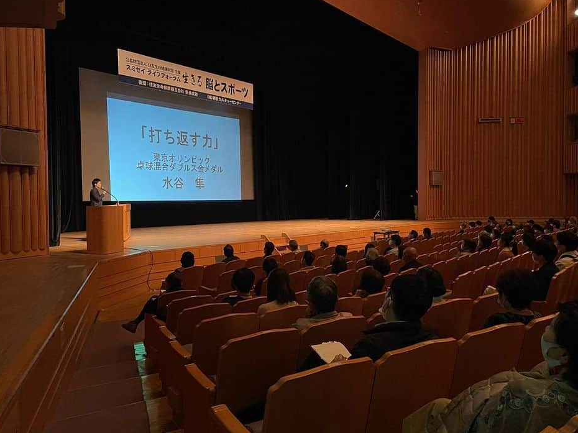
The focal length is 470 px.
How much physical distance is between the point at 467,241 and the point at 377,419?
4.30 m

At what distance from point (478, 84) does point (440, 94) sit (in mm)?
1123

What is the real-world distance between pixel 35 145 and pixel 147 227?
5774 mm

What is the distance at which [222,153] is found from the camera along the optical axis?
12.0 meters

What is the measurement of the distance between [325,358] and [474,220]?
12402 millimetres

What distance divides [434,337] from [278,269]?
3.51 ft

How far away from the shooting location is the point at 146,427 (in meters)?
2.17

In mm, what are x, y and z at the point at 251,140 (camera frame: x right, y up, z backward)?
(-1074, 2164, -13309)

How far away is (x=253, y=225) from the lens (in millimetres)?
12005

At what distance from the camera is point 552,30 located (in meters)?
12.8

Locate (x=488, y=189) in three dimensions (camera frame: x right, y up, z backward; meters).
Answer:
(5.65, 0.76, -13.22)

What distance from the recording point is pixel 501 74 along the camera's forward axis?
519 inches

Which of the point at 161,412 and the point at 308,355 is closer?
the point at 308,355

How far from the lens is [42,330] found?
2.58 metres

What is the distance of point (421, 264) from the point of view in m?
4.30

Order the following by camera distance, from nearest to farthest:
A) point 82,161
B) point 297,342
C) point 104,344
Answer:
1. point 297,342
2. point 104,344
3. point 82,161

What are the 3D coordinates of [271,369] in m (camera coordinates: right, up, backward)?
(-0.07, -0.60, -1.84)

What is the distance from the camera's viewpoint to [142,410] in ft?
7.66

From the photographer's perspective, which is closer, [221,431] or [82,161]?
[221,431]

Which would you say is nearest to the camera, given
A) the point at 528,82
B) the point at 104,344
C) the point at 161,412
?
the point at 161,412

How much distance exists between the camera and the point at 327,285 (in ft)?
7.14

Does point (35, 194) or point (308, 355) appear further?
point (35, 194)

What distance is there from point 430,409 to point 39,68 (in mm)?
6115
